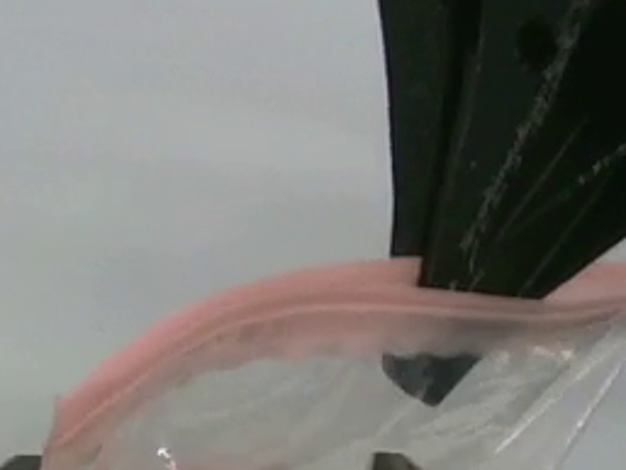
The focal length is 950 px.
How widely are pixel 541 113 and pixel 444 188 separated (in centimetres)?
2.4

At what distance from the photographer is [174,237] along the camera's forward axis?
55.2 centimetres

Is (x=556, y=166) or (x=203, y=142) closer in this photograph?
(x=556, y=166)

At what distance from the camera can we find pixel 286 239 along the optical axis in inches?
21.88

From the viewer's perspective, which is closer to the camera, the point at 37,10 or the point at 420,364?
the point at 420,364

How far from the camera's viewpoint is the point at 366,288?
19.1cm

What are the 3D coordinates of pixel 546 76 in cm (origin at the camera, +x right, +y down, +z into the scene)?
(4.0, -2.7, 17.4)

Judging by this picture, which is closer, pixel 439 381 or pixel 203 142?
pixel 439 381

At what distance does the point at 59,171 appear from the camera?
0.59 m

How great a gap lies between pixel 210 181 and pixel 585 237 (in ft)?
1.34

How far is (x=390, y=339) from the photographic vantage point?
20.2cm

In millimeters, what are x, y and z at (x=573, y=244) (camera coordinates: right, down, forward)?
(52, 2, 200)

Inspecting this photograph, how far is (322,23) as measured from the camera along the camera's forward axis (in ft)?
2.37

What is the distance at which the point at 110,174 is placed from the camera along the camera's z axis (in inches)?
23.14

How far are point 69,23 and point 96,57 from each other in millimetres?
50

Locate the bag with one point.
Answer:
(235, 398)

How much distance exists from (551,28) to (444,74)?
0.84 inches

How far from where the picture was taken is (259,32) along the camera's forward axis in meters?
0.71
